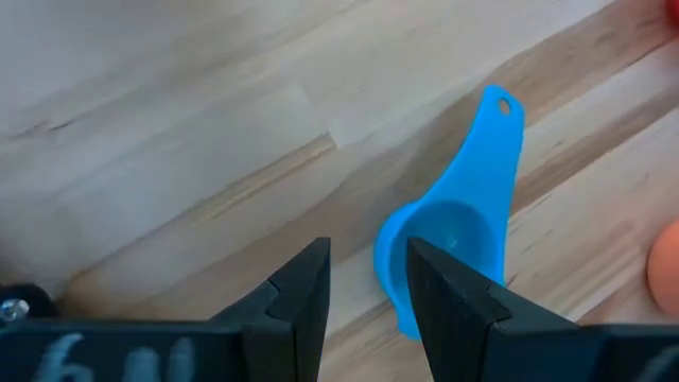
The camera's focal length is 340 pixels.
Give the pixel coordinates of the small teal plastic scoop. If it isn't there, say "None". 456,229
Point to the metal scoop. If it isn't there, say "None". None
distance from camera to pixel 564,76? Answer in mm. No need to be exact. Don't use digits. Two hundred twenty-four millimetres.
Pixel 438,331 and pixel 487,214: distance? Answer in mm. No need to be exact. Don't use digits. One hundred eleven millimetres.
